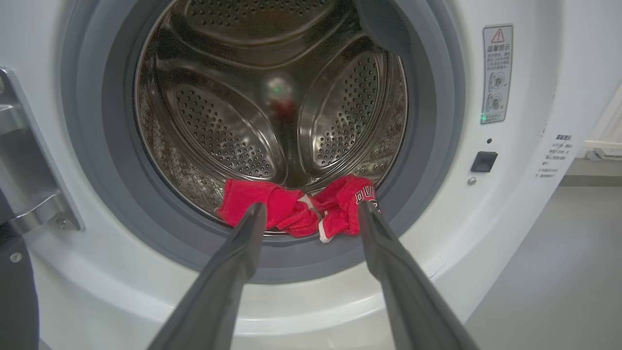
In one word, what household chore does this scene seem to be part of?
Laundry

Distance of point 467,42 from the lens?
17.8 cm.

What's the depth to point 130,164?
21.7 cm.

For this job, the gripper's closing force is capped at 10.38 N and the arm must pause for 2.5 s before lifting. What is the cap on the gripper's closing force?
10.38 N

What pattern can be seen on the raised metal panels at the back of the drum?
The shiny metal panels are covered in many small round holes.

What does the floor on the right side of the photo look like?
It is a plain, smooth grey floor.

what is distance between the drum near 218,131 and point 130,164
35.1 cm.

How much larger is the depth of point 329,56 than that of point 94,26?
34.2 cm.

